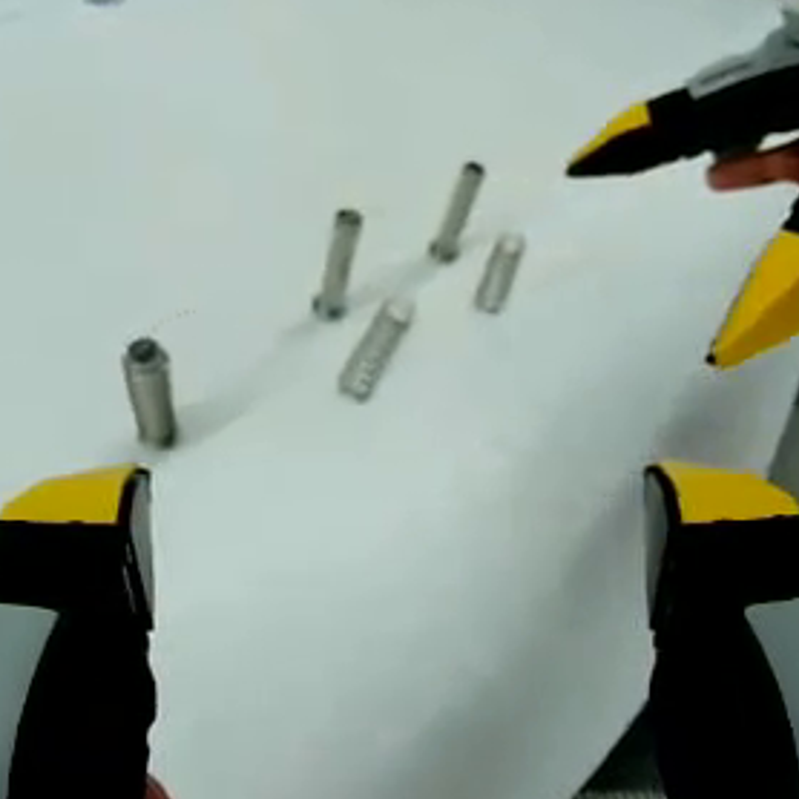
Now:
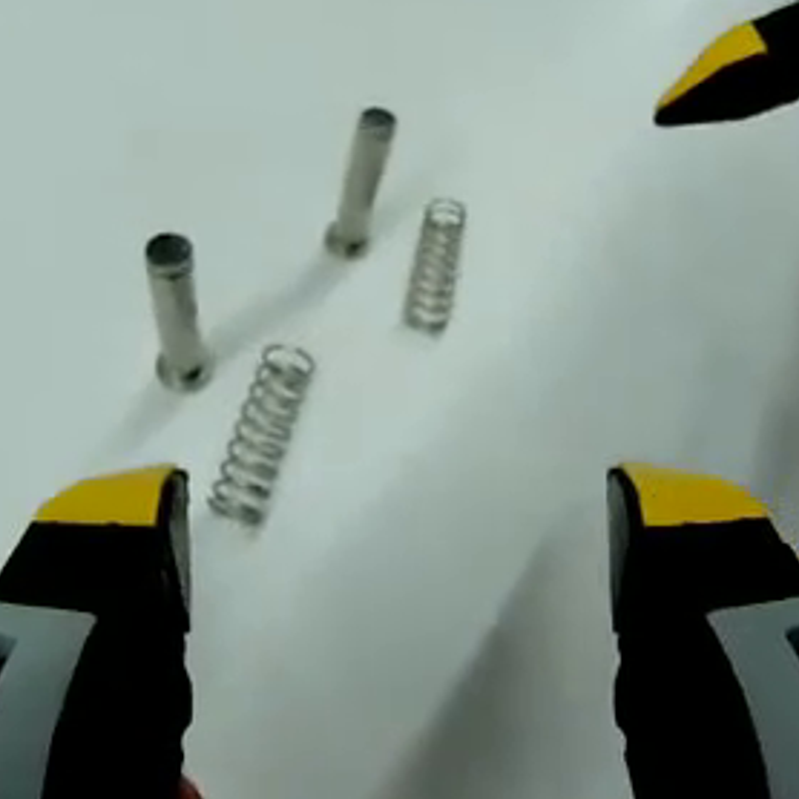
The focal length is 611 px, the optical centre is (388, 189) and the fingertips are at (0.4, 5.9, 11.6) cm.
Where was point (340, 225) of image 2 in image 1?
[439, 241]
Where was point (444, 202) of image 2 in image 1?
[510, 236]
